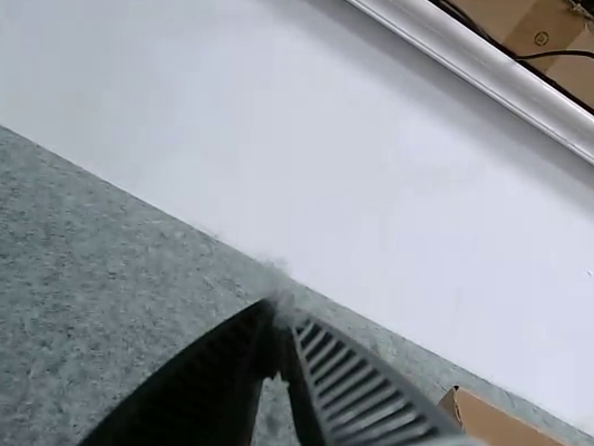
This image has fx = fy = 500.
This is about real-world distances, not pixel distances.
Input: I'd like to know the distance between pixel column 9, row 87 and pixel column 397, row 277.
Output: roughly 38.7 cm
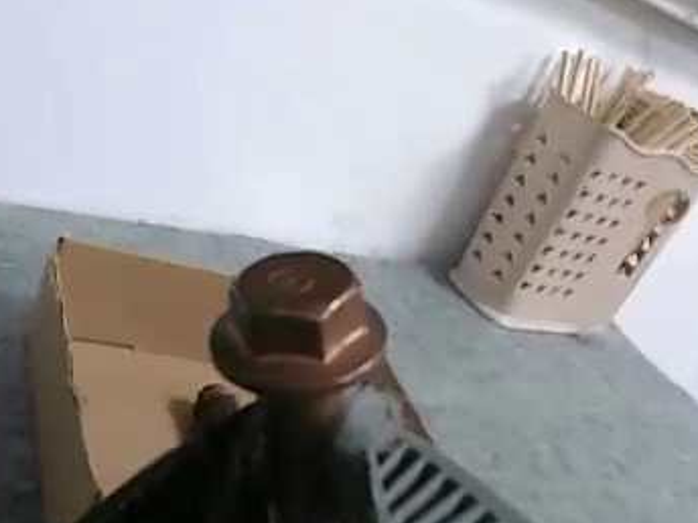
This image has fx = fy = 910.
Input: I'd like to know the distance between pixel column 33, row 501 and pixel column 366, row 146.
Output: roughly 35.5 cm
